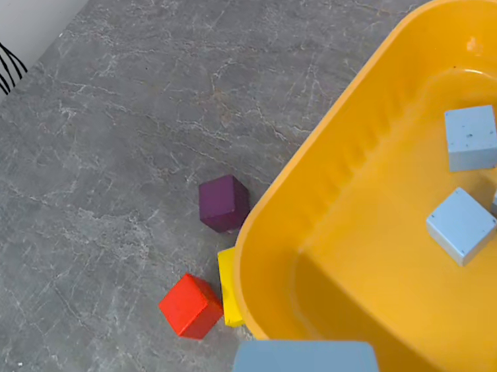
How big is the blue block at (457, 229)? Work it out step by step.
Real size ≈ 3.2 cm
Edge pixels: (441, 246), (480, 206)
Size in the image = sqrt((480 - 441)^2 + (246 - 206)^2) = 56 px
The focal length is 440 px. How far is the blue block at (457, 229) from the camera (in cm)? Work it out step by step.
Distance from the camera = focal length * real size / size in the image = 440 * 3.2 / 56 = 25.1 cm
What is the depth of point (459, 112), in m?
0.292
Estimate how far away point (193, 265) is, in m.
0.349
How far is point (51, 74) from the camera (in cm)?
51.0
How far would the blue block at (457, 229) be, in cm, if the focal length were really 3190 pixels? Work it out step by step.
Distance from the camera = focal length * real size / size in the image = 3190 * 3.2 / 56 = 182.3 cm
